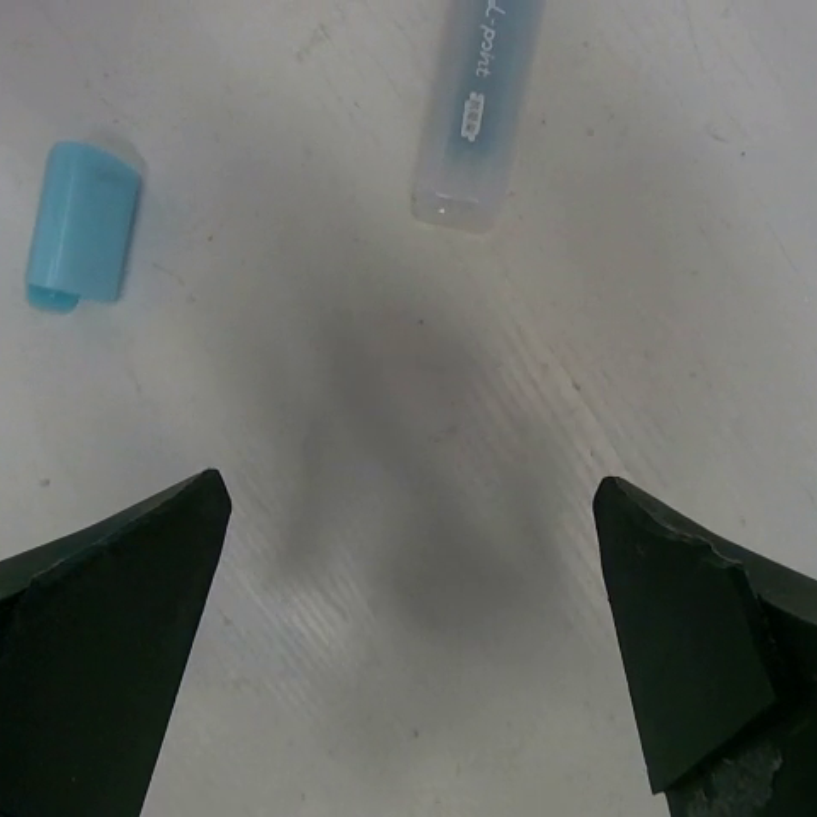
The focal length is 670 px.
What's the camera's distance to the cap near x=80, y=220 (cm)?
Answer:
From where the picture was taken, the cap near x=80, y=220 is about 17.6 cm away.
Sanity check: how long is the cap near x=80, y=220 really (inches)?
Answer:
Physically, the cap near x=80, y=220 is about 1.9 in in length.
